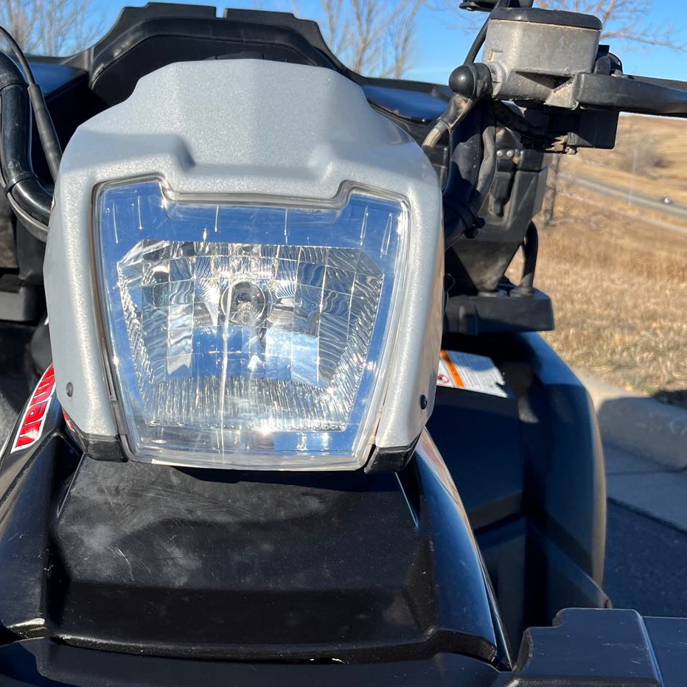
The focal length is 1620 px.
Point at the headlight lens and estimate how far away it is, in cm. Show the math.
Position in the image: (248, 324)
Edges: (103, 304), (386, 347)
Apparent size = sqrt((386 - 103)**2 + (347 - 304)**2) = 286 px
Actual size ~ 18.9 cm
Depth = focal length * actual size / apparent size = 1620 * 18.9 / 286 = 107.1 cm
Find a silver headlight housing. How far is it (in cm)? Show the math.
Position in the image: (245, 275)
Edges: (183, 63), (304, 470)
Apparent size = sqrt((304 - 183)**2 + (470 - 63)**2) = 425 px
Actual size ~ 28.1 cm
Depth = focal length * actual size / apparent size = 1620 * 28.1 / 425 = 107.1 cm
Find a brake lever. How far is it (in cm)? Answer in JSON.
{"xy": [669, 99], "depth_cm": 122.6}
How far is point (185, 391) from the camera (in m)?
1.074
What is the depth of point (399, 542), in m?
1.142
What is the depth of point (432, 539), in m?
1.142
